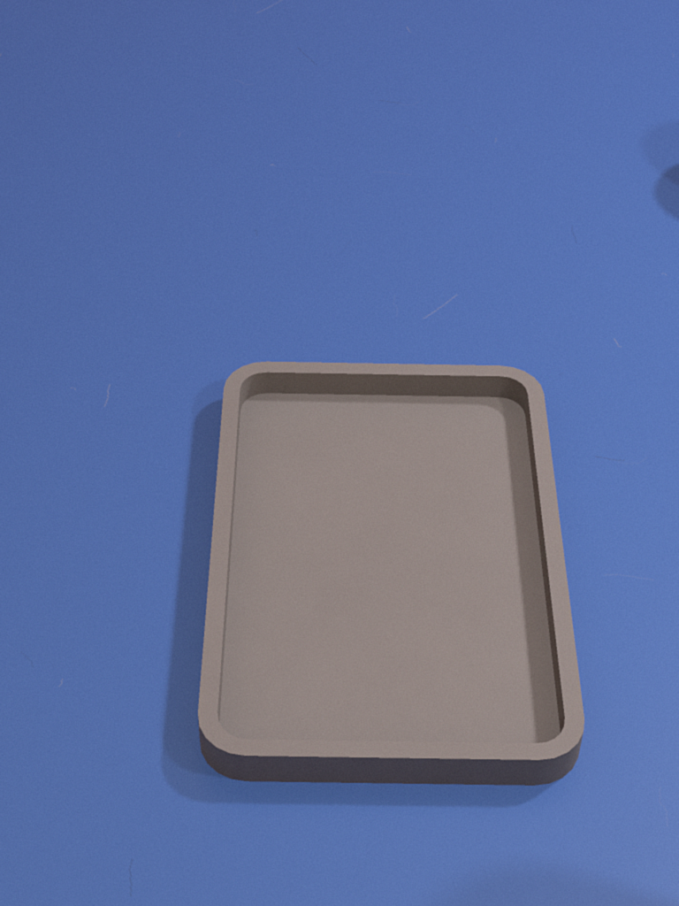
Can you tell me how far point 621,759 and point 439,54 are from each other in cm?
44.0

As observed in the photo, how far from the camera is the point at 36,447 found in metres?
0.648

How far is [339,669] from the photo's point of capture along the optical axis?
1.867 ft

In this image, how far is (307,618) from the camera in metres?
0.585

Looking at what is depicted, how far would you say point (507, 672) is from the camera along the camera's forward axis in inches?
22.41

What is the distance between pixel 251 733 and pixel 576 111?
0.408 meters

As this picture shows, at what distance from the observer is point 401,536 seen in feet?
2.013

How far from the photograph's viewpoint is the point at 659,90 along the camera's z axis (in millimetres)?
840

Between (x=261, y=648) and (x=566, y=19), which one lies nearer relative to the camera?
(x=261, y=648)

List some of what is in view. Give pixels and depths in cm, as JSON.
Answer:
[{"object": "tray", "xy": [387, 580], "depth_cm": 59.8}]

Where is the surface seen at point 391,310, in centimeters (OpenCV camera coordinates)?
(2.2, -6.1, 71.2)

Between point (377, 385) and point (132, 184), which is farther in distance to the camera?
point (132, 184)

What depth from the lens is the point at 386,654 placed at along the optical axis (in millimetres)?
574

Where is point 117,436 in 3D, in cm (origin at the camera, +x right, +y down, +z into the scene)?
(-8.7, -0.6, 65.3)

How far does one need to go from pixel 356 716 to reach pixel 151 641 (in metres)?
0.079

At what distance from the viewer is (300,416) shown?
65.9 centimetres

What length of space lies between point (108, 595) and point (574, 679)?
16.8 centimetres

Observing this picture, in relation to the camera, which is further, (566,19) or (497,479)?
(566,19)
